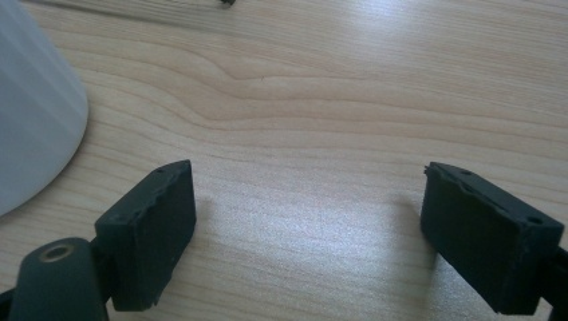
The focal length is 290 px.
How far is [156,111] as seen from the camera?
0.416 feet

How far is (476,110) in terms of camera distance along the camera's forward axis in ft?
0.423

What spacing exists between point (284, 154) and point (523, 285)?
80mm

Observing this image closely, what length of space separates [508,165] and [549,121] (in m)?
0.034

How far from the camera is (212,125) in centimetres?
12.4

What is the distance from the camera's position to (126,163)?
114 millimetres

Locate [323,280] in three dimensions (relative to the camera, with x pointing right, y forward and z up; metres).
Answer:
(0.013, 0.094, -0.039)

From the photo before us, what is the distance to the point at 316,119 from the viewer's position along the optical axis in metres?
0.125

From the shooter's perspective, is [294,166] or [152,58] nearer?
[294,166]

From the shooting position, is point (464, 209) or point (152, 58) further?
point (152, 58)

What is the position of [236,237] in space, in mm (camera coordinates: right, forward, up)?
(-16, 101, -27)

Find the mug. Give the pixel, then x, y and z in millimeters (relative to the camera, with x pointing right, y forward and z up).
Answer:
[32, 100], at (-78, 90, 19)

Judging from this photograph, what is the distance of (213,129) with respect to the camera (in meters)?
0.123

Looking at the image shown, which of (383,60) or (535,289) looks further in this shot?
(383,60)

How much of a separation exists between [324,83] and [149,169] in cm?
8.5

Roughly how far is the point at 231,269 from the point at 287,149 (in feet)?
0.164

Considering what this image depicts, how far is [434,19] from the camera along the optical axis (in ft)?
0.519

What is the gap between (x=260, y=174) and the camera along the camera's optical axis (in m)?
0.113
